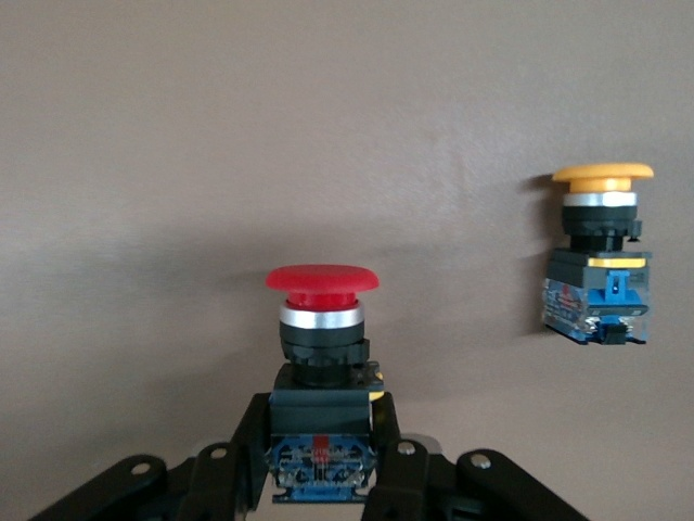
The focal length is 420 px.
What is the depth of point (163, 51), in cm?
18.9
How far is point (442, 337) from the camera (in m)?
0.206
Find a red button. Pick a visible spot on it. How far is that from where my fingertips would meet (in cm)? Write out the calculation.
Where the fingertips would meet: pixel (321, 415), depth ≈ 16.4 cm
Red button: pixel (317, 287), depth ≈ 14.1 cm
Forward = object depth - fingertip depth = 14.1 - 16.4 = -2.3 cm
Right of the fingertips ≈ 0.0 cm
Down from the fingertips ≈ -5.1 cm
Distance = √(forward² + right² + down²) = √((-2.3)² + 0.0² + (-5.1)²) = 5.6 cm
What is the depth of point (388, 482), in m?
0.099
